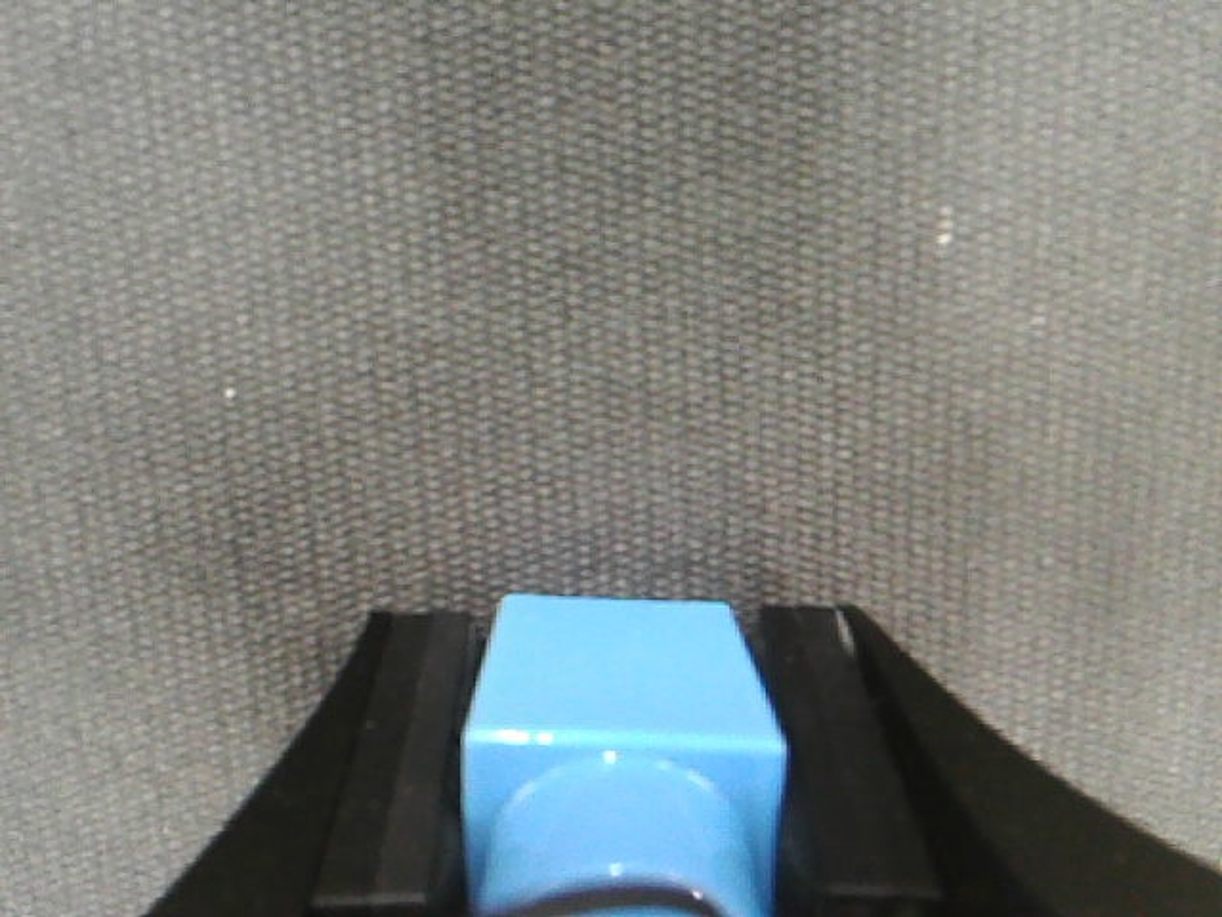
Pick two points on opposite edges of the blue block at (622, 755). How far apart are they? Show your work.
True size ≈ 2.9 cm
Endpoints: (461, 755), (787, 755)
Apparent size = 787 - 461 = 326 px
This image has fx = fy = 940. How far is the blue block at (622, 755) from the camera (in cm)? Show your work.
Distance from the camera = focal length × true size / apparent size = 940 × 2.9 / 326 = 8.4 cm
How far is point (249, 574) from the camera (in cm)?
12.9
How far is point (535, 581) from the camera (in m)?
0.128
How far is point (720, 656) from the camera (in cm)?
9.9
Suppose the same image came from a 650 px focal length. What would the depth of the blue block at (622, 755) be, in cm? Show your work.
Distance from the camera = focal length × true size / apparent size = 650 × 2.9 / 326 = 5.8 cm
